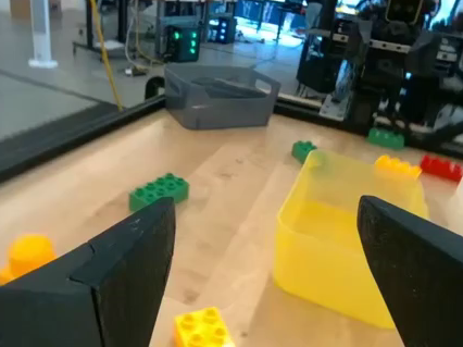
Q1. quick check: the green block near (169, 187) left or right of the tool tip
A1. left

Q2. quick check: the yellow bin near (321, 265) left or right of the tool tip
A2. right

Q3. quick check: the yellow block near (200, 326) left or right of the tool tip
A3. left

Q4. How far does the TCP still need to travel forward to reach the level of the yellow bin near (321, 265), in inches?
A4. 5.0in

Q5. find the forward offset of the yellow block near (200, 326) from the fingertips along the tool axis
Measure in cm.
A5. 8.4cm

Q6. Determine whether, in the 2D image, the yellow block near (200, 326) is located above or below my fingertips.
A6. below

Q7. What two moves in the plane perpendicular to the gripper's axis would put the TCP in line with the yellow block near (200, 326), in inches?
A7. left 1.3in, then down 5.2in

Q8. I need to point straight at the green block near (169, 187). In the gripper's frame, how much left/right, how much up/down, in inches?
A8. left 3.2in, then down 4.3in

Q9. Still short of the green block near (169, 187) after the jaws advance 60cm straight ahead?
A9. no

